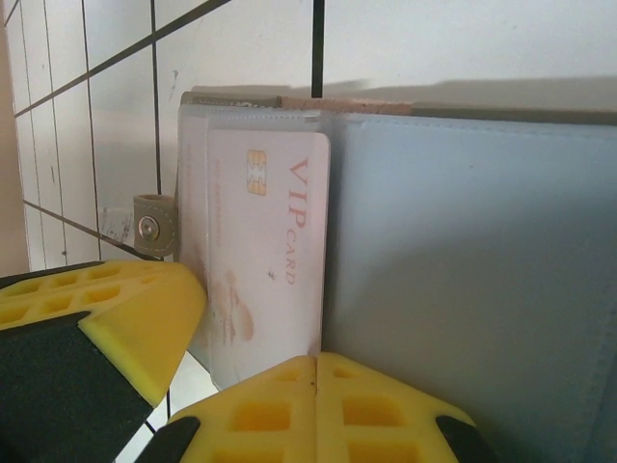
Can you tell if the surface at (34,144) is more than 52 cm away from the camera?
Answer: no
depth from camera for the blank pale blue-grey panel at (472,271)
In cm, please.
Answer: 6.5
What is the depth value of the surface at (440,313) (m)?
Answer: 0.070
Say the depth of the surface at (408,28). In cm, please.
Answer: 7.7
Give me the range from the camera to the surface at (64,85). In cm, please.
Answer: 27.4
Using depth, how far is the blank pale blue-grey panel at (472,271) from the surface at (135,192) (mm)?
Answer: 176
